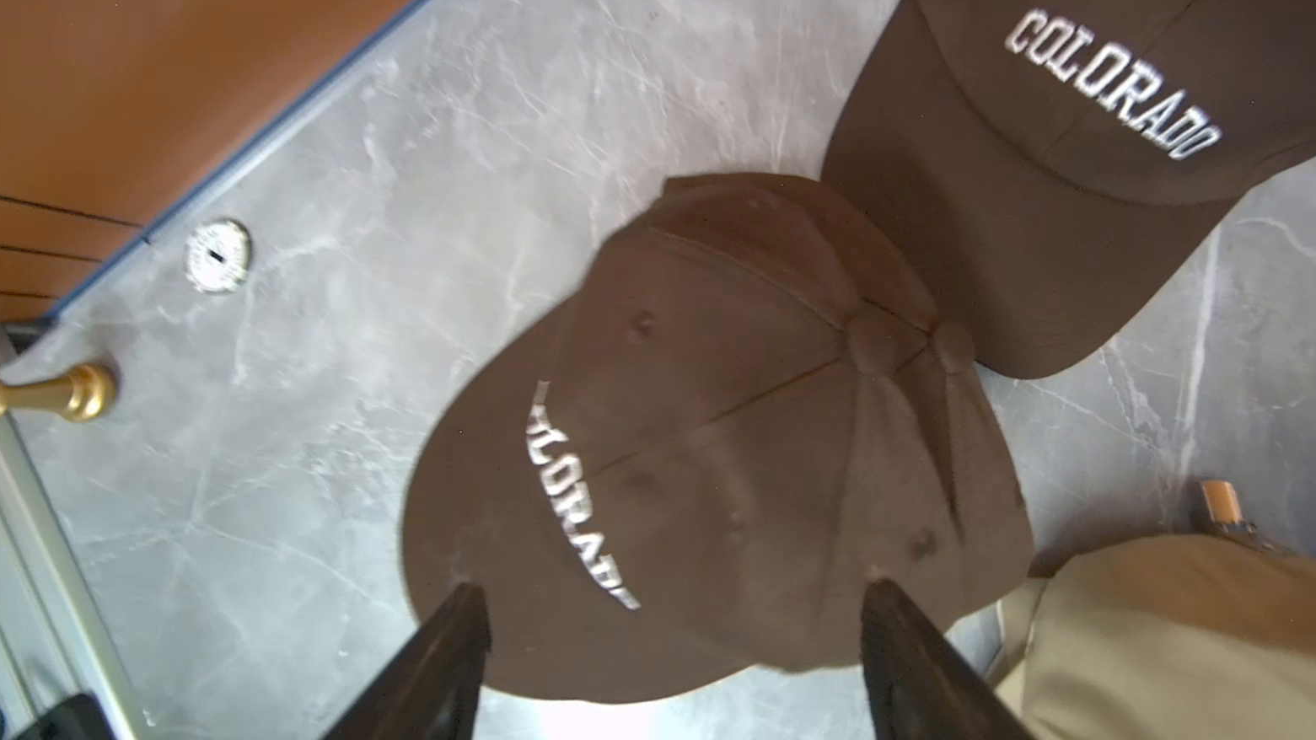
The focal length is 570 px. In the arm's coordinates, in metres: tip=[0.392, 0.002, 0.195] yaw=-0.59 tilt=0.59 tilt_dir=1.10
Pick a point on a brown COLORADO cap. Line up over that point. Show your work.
Brown COLORADO cap: pixel (726, 443)
Spot straight below the gripper: (697, 511)
Error right in the picture: about 0.009 m
Error up in the picture: about 0.018 m
Picture right, in the arm's axes = (cos(yaw), sin(yaw)) = (cos(-0.59), sin(-0.59)) = (0.831, -0.556)
Picture up, in the arm's axes = (-sin(yaw), cos(yaw)) = (0.556, 0.831)
Move = error right * picture right + error up * picture up = 0.009 * (0.831, -0.556) + 0.018 * (0.556, 0.831) = (0.017, 0.010) m
Goal = tip + move = (0.392, 0.002) + (0.017, 0.010) = (0.409, 0.012) m
Distance to move = sqrt(0.017^2 + 0.010^2) = 0.01972 m
Lined up before the move (within 0.02 m)? 0.01972 < 0.02, so yes
